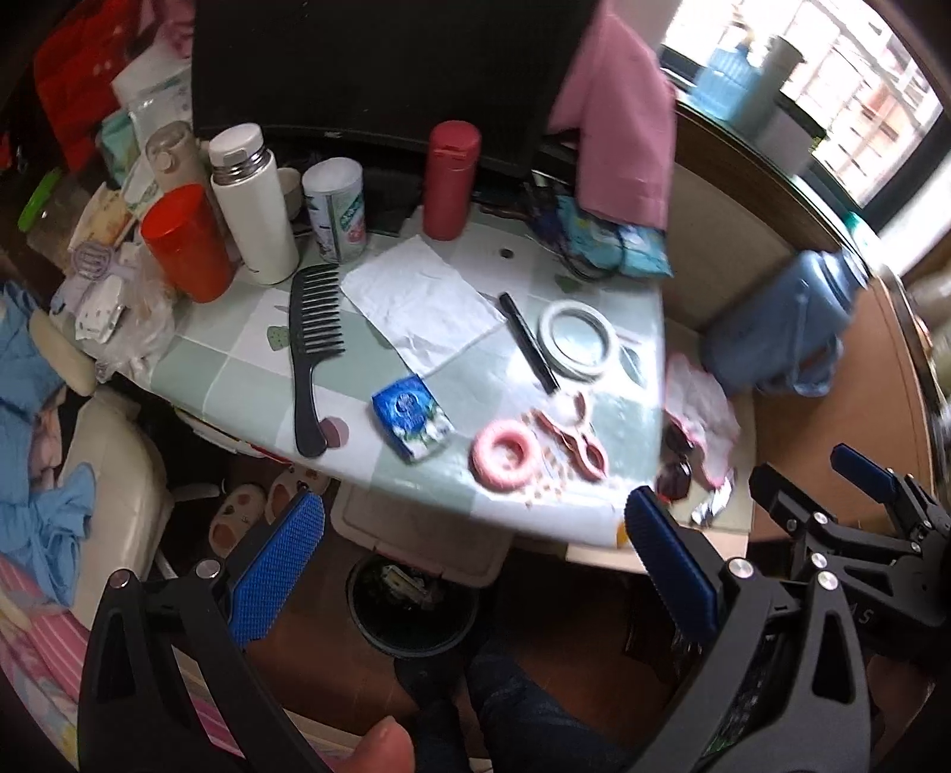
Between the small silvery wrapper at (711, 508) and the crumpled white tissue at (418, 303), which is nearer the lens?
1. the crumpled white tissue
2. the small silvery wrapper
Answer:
1. the crumpled white tissue
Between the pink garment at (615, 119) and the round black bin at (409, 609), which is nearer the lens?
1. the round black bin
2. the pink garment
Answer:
2. the pink garment
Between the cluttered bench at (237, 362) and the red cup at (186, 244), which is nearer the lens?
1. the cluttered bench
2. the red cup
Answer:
2. the red cup
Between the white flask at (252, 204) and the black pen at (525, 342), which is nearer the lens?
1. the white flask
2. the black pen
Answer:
1. the white flask
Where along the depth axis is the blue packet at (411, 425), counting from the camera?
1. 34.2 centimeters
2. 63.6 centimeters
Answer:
1. 34.2 centimeters
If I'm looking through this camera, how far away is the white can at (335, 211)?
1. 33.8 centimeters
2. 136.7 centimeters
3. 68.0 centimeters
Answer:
1. 33.8 centimeters
